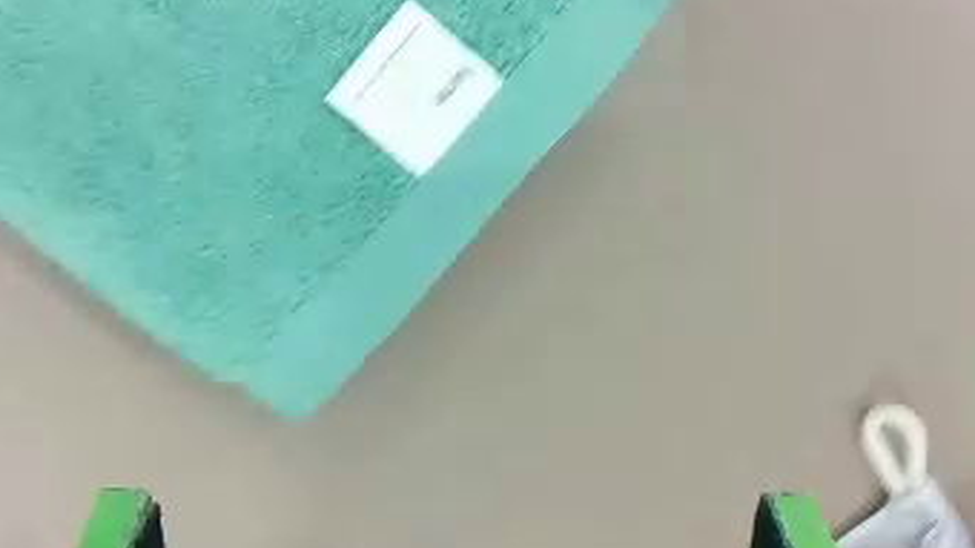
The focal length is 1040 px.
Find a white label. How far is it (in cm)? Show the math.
Position in the image: (414, 90)
Endpoints: (374, 139), (458, 37)
Apparent size = sqrt((458 - 374)**2 + (139 - 37)**2) = 132 px
True size ~ 3.3 cm
Distance from the camera = focal length * true size / apparent size = 1040 * 3.3 / 132 = 26.0 cm
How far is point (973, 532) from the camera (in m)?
0.33
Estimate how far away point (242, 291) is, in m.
0.26
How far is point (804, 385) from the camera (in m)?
0.30
